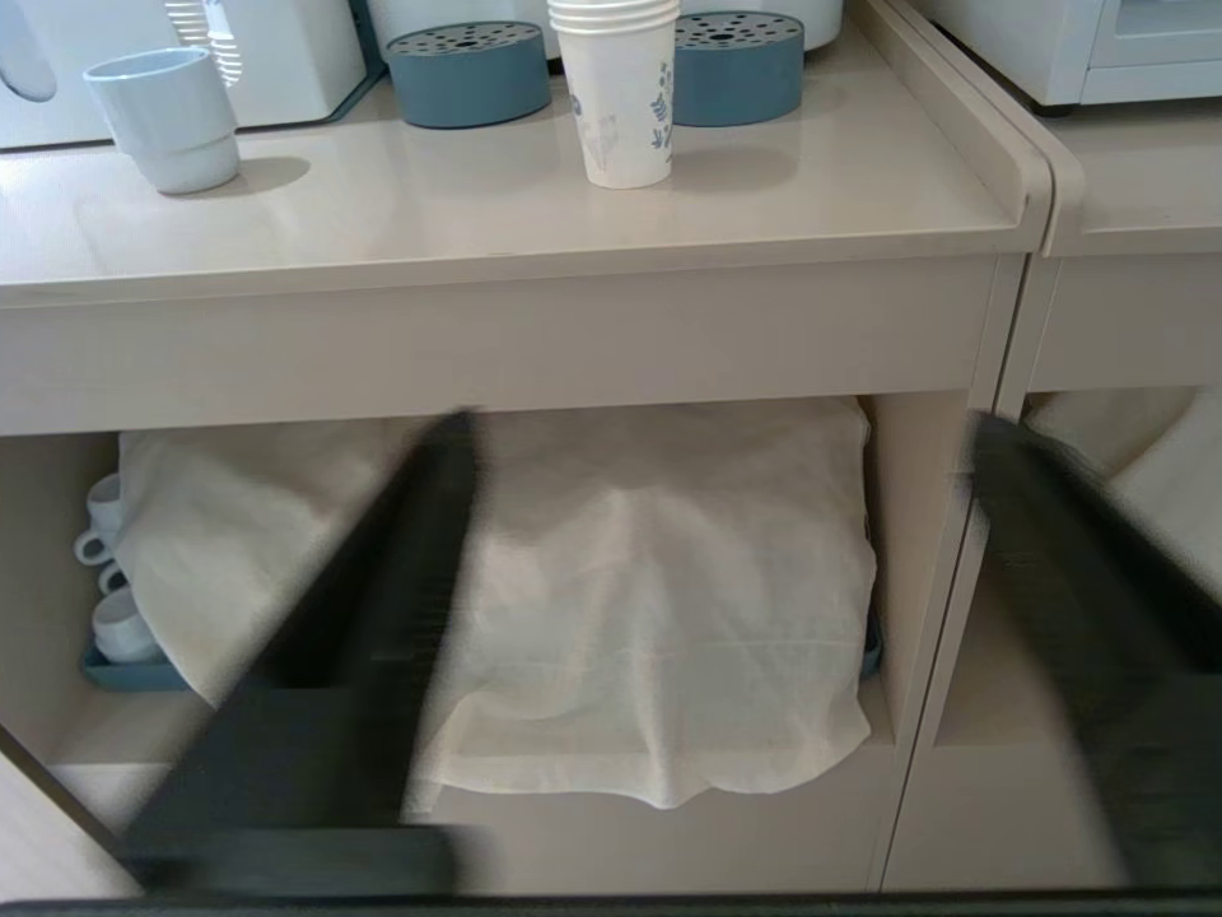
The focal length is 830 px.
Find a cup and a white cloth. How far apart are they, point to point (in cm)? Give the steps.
Cup: pixel (154, 87), depth: about 49.5 cm
White cloth: pixel (658, 645), depth: about 72.0 cm
Offset in the image plane: about 49.1 cm
Depth offset = 72.0 - 49.5 = 22.5 cm
Distance = sqrt(offset in the image plane^2 + depth offset^2) = sqrt(49.1^2 + 22.5^2) = 54.0 cm
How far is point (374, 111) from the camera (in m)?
0.654
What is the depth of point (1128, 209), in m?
0.433
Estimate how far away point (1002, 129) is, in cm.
44.8
